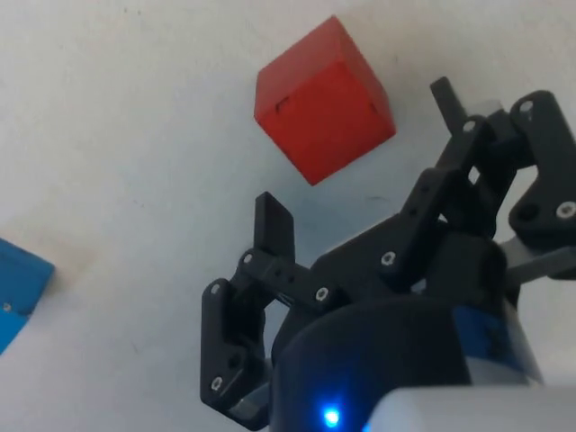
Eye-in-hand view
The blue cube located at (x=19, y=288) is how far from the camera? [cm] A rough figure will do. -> 35 cm
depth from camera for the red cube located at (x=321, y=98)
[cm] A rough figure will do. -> 25 cm
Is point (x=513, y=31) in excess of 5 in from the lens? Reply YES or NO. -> YES
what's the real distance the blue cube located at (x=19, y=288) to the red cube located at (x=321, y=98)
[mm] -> 235 mm
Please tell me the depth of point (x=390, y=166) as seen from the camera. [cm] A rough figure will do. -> 33 cm
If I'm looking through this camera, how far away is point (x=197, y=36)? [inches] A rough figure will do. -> 11 in
